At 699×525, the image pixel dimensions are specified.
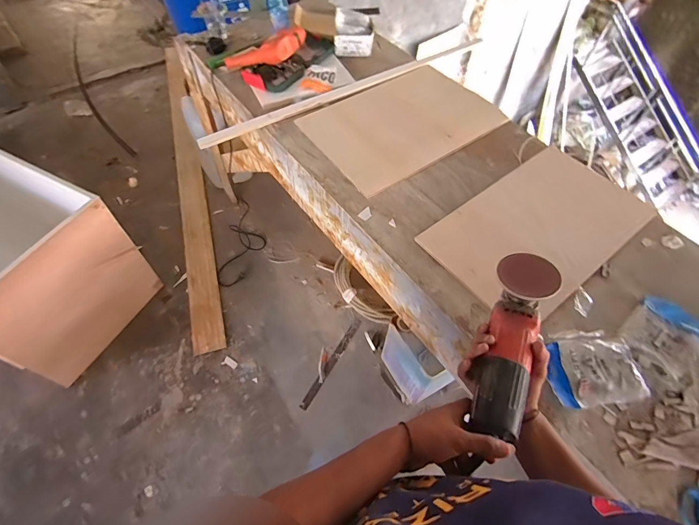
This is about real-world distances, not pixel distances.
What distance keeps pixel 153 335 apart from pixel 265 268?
0.53 m

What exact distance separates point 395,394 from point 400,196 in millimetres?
862

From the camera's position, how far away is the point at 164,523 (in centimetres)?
127.3

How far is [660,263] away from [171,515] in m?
1.62

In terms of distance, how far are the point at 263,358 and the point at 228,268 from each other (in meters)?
0.45

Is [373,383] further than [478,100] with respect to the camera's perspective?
Yes

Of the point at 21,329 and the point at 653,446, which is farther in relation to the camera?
the point at 21,329

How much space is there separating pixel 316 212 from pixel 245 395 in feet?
2.69

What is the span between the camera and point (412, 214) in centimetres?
90.7

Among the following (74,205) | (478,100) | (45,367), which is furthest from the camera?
(74,205)

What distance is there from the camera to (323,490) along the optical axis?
14.68 inches

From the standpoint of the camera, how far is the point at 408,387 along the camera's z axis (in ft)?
4.56

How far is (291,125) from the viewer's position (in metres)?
1.08

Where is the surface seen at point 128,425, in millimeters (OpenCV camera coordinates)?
(-812, 599, 1387)

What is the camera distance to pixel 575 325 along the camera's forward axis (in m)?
0.76

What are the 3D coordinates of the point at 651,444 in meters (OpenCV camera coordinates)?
(0.507, 0.306, 0.634)

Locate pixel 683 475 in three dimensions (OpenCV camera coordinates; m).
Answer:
(0.541, 0.346, 0.611)

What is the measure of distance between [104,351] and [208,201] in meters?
0.88

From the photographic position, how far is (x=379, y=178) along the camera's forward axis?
96.3 cm

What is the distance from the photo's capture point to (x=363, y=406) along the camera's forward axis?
141.1cm

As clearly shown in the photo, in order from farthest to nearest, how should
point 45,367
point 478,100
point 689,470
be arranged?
1. point 45,367
2. point 478,100
3. point 689,470

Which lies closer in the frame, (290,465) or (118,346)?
(290,465)

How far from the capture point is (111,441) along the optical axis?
1356 mm
